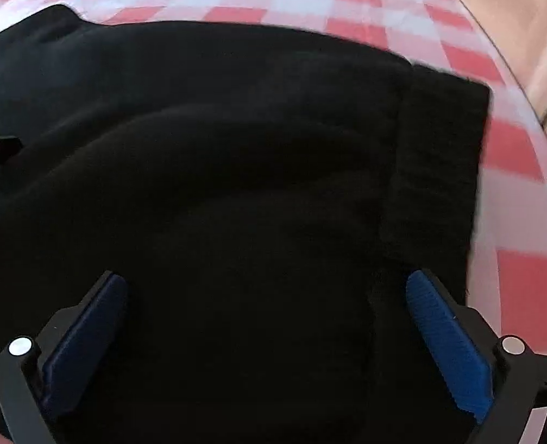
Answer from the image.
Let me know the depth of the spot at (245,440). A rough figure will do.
9 cm.
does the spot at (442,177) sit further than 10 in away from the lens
No.
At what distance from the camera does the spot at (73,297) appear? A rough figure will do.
11 cm.
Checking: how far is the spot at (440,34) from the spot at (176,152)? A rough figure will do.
29 cm.
